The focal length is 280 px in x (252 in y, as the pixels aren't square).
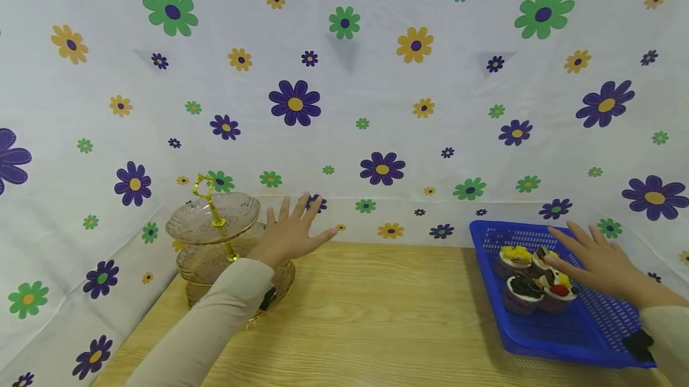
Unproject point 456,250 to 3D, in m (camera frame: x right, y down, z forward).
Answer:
(0.302, 0.170, 0.743)

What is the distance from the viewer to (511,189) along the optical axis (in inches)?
24.87

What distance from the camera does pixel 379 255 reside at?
73.8 cm

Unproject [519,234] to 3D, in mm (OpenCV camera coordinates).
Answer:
(443, 116, 697)

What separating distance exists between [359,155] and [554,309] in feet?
1.745

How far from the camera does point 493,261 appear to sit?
67.1cm

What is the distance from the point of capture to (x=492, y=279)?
53.5cm

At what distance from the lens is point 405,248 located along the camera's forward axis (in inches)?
29.86

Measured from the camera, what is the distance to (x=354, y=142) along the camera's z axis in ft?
1.906

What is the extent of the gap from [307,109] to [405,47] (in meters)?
0.207

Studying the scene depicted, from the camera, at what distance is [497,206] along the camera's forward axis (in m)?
0.666

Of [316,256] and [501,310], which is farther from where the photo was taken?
[316,256]

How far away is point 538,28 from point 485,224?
45.4 cm

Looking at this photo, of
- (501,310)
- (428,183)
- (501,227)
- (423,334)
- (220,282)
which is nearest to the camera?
(220,282)

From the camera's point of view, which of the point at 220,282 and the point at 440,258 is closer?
the point at 220,282

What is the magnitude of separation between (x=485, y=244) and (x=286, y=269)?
19.55 inches

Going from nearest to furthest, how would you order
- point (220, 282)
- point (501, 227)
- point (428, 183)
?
1. point (220, 282)
2. point (428, 183)
3. point (501, 227)

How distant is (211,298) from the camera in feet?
1.096

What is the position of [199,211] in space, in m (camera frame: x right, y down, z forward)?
(-0.280, 0.040, 0.546)

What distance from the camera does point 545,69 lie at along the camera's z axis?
0.479 m

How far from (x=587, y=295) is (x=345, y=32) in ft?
2.421

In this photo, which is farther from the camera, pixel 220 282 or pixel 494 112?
pixel 494 112

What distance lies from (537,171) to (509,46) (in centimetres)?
29.7
